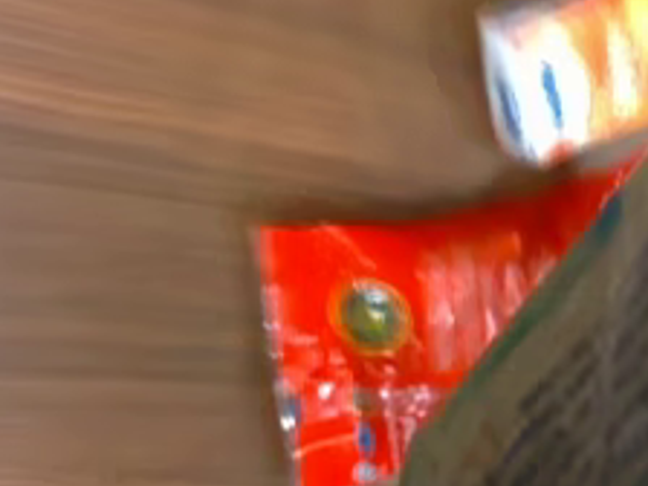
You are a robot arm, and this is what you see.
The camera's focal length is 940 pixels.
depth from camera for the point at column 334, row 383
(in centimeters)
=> 35.4
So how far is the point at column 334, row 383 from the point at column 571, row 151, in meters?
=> 0.134
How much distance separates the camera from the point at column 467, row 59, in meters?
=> 0.358
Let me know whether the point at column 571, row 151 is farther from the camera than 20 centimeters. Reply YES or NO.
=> YES.
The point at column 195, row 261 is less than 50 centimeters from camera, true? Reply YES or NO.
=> YES.
